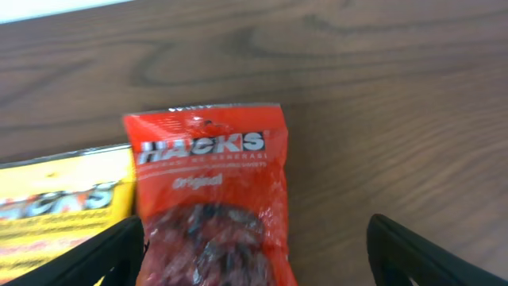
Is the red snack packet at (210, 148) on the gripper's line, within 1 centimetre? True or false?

false

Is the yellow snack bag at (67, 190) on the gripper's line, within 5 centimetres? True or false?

false

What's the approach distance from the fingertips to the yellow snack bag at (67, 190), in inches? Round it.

3 inches

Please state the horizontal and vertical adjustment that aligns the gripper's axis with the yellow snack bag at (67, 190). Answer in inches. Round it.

5 inches left, then 1 inch down

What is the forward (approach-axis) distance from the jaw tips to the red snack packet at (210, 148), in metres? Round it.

0.09 metres

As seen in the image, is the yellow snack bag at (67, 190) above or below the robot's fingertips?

above

